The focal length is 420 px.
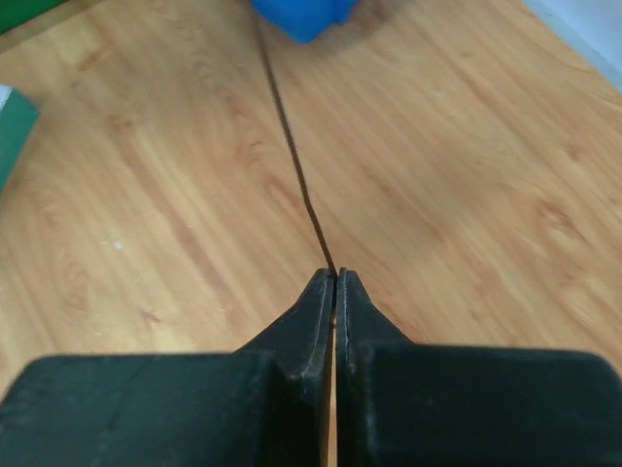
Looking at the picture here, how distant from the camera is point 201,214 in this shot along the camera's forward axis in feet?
1.29

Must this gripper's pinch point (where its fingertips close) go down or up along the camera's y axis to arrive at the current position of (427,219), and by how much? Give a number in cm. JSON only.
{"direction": "up", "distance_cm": 3.0}

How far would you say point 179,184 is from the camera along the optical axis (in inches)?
15.90

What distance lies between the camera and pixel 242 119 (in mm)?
420

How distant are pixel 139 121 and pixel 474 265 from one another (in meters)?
0.35

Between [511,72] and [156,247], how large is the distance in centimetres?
39.3

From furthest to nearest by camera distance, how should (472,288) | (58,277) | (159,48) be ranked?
(159,48), (58,277), (472,288)

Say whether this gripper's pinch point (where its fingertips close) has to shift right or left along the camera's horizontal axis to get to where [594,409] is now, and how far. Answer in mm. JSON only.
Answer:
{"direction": "right", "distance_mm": 19}

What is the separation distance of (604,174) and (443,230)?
169 mm

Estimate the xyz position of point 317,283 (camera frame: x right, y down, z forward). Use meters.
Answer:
(0.002, 0.015, 0.127)

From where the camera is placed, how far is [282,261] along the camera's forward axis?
14.85 inches

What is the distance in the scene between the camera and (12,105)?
400mm

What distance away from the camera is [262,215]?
0.39m

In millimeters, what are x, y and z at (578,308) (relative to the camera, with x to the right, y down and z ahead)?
(234, 66, 350)

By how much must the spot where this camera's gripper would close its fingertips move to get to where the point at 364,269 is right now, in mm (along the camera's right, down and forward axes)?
(46, 14, 221)

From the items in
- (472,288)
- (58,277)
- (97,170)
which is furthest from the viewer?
(97,170)

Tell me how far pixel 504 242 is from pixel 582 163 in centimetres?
11.6

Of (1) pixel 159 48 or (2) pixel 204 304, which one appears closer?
(2) pixel 204 304

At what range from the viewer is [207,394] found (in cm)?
3.3

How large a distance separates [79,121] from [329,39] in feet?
0.89

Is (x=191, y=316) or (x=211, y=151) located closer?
(x=191, y=316)

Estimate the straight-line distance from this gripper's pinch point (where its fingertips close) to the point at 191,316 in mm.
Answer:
248

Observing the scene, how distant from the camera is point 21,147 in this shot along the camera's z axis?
42.2cm

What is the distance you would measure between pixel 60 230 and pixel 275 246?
201 mm

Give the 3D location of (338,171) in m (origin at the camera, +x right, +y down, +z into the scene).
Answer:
(0.027, -0.059, 0.398)

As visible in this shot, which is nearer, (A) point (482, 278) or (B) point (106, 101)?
(A) point (482, 278)

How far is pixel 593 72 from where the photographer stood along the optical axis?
41.3cm
